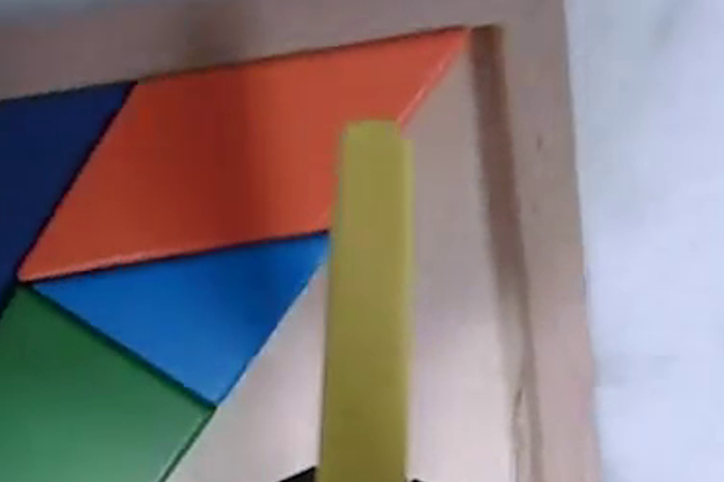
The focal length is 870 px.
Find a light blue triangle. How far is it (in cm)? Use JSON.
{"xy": [186, 306], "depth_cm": 14.3}
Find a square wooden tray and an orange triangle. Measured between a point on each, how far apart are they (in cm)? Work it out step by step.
Square wooden tray: pixel (535, 182), depth ≈ 14.6 cm
Orange triangle: pixel (237, 153), depth ≈ 13.7 cm
Offset in the image plane ≈ 4.8 cm
Depth offset = 14.6 - 13.7 = 0.9 cm
Straight-line distance = sqrt(offset in the image plane^2 + depth offset^2) = sqrt(4.8^2 + 0.9^2) = 4.9 cm
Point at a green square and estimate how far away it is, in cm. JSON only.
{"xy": [62, 424], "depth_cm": 14.7}
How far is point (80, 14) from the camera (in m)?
0.130
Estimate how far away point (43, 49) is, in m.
0.131
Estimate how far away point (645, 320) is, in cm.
15.7
